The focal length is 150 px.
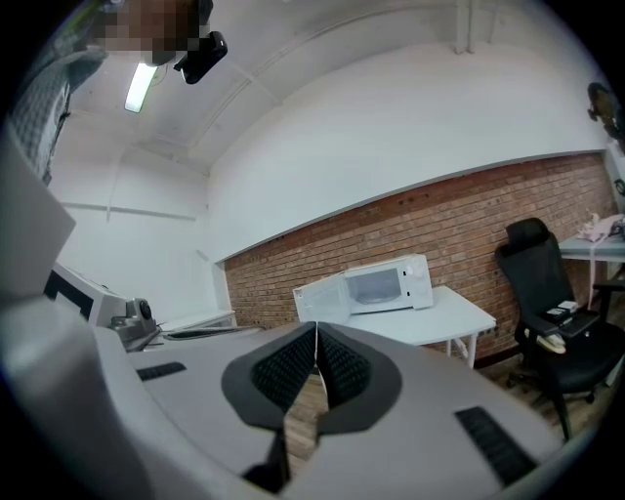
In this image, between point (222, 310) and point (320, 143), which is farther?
point (222, 310)

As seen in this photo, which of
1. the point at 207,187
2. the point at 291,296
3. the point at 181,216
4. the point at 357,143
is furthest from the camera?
the point at 207,187

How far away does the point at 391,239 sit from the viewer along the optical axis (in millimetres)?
990

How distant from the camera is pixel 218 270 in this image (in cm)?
210.8

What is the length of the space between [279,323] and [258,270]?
668 mm

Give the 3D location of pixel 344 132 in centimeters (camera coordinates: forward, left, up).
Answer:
(99.4, -24.0, 94.3)

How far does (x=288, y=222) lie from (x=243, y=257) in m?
1.003

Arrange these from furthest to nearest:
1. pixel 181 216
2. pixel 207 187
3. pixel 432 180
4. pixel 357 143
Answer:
pixel 207 187, pixel 181 216, pixel 357 143, pixel 432 180

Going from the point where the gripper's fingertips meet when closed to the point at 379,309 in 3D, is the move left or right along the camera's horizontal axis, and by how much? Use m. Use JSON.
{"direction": "right", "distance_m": 0.364}

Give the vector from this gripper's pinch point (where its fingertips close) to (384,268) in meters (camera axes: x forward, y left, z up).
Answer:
(0.602, -0.363, -0.041)

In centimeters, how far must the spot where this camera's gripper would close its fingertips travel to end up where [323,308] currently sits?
52.3

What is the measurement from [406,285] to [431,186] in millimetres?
753

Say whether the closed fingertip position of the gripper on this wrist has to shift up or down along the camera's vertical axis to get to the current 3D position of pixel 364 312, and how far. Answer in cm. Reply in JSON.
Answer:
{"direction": "down", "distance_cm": 30.6}

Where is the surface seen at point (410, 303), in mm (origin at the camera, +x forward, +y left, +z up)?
(632, -475, -265)

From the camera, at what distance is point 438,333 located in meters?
0.369

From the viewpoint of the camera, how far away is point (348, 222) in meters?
1.155

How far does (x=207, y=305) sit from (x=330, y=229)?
2.067 m

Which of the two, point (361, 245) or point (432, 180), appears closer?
point (432, 180)

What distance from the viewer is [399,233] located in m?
0.958

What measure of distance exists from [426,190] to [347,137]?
719 millimetres

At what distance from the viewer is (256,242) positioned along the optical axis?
1486 mm

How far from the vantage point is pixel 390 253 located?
3.259 feet

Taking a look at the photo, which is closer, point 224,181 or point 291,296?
point 291,296

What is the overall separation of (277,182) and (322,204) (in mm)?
568

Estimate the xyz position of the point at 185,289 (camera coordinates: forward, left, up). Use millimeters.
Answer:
(1636, 1799, -557)

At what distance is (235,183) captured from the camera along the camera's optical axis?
1728 mm

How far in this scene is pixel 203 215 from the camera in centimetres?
211.0
